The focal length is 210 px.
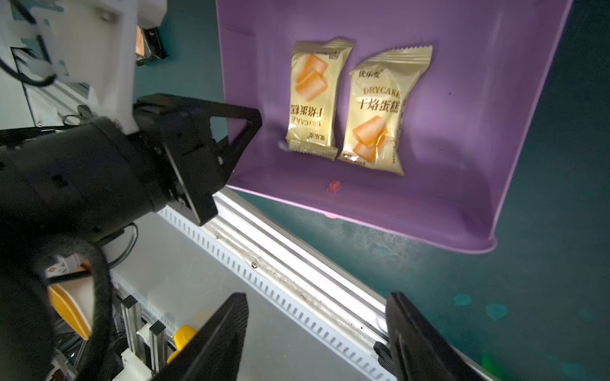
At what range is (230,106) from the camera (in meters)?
0.177

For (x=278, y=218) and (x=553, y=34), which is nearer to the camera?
(x=553, y=34)

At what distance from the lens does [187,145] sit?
148mm

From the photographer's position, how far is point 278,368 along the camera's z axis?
1.475ft

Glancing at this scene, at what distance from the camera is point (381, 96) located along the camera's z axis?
0.187 metres

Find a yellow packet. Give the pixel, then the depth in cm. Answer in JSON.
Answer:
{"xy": [313, 99], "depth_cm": 21.8}

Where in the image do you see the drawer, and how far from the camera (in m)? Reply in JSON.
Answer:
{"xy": [462, 115], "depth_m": 0.175}

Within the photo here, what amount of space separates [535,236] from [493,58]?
0.140 metres

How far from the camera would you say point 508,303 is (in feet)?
0.670

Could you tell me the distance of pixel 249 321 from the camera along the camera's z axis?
44.7 cm

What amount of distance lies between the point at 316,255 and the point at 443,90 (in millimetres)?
229

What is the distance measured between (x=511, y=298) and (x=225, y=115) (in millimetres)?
303

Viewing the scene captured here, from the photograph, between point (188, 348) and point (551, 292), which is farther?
point (551, 292)

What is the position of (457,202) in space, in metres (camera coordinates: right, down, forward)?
(0.137, 0.012, 0.193)

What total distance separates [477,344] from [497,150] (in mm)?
203

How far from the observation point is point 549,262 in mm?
179

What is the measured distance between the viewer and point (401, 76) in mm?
178

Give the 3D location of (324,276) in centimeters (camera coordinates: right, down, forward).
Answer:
(2.7, 11.8, 30.7)

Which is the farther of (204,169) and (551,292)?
(551,292)
